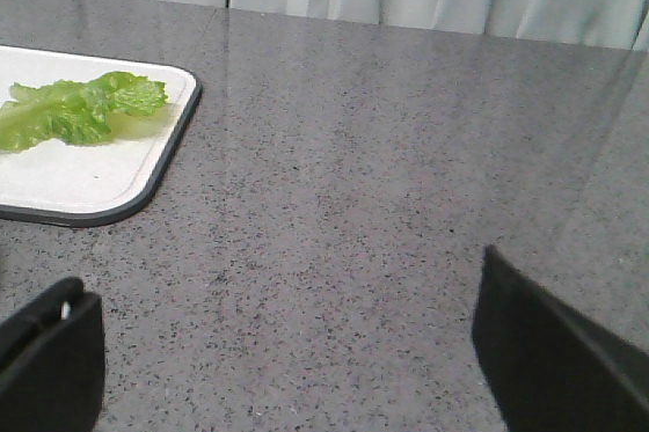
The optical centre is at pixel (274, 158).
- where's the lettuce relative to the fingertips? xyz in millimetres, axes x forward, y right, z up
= (343, -171, 70)
